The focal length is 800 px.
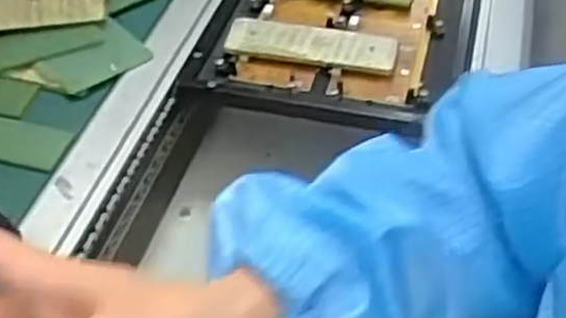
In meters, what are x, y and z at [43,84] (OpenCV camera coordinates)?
(-0.196, -0.061, 0.655)

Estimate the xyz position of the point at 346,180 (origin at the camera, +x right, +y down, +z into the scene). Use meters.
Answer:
(0.031, 0.010, 0.386)

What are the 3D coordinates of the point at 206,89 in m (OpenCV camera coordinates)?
(-0.062, -0.057, 0.646)

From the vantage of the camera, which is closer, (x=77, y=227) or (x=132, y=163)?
(x=77, y=227)

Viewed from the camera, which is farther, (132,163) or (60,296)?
(132,163)

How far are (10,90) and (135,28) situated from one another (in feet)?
0.399

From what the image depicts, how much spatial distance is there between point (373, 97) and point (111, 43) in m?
0.227

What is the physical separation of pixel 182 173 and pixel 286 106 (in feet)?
0.429

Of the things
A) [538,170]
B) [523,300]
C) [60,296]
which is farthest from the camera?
[523,300]

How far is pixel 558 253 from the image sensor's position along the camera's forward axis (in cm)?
35.5

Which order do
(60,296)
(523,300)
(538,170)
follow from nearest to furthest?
(60,296)
(538,170)
(523,300)

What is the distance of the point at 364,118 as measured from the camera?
62.6cm

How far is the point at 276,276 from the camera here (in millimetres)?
333

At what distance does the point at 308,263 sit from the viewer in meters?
0.337

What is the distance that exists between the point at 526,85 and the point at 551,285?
11.2 cm

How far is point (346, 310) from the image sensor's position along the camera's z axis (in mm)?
336

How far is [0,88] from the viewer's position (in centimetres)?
64.7

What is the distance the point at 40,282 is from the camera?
12.75 inches

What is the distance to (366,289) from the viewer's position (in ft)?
1.114

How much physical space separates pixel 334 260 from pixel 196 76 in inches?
13.67

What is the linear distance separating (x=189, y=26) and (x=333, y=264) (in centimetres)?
41.0

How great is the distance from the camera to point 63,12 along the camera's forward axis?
68.4 cm
